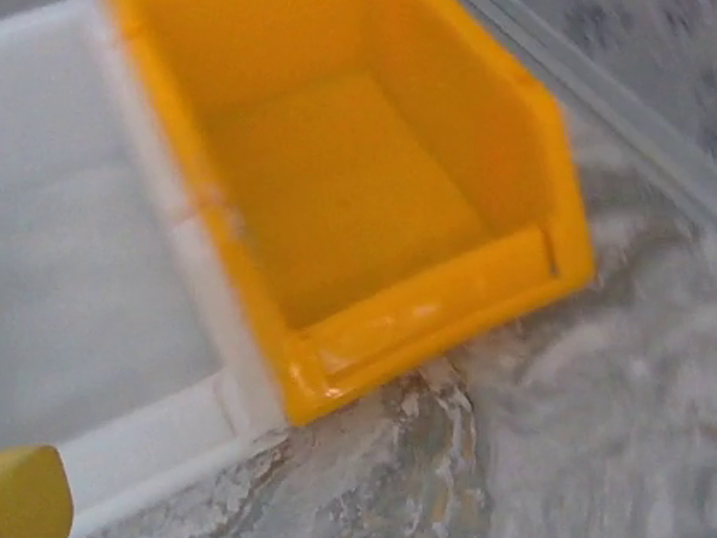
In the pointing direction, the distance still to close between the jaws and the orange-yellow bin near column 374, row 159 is 0.226 meters.
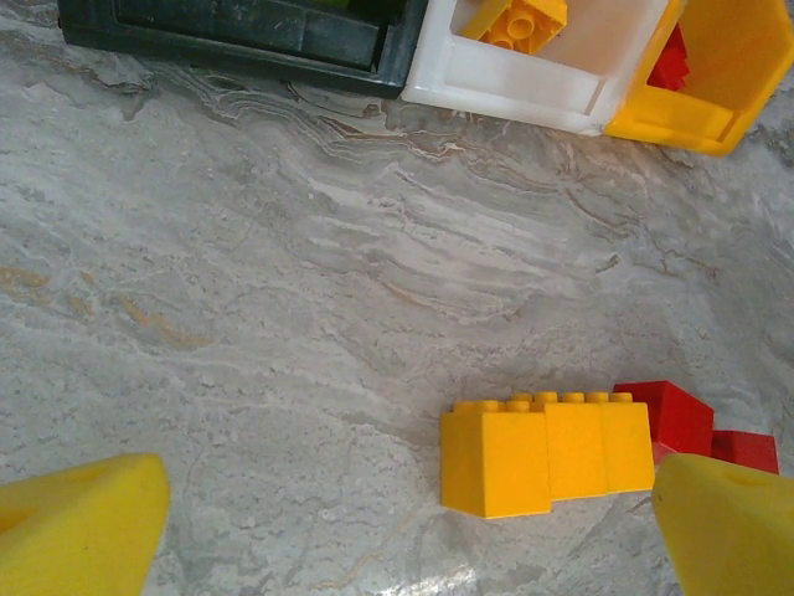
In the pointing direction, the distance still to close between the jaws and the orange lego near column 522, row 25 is 0.207 meters.
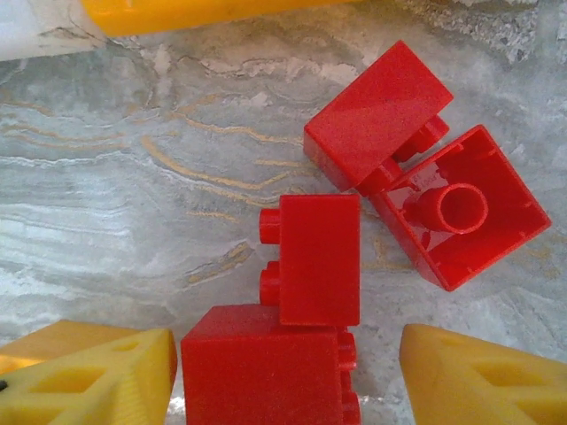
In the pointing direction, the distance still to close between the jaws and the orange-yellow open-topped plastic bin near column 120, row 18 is 0.027 meters.
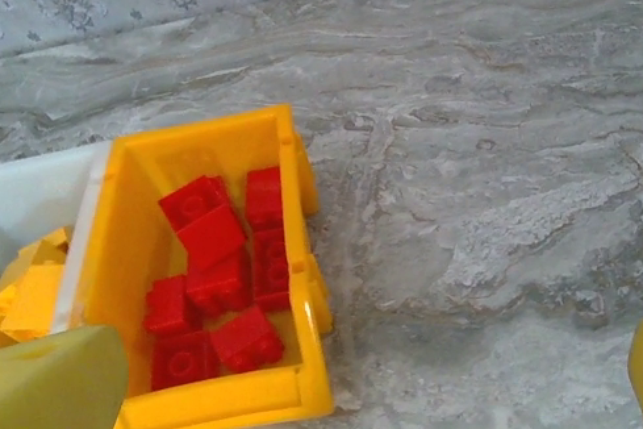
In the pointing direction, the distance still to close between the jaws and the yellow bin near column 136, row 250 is 0.190 meters.
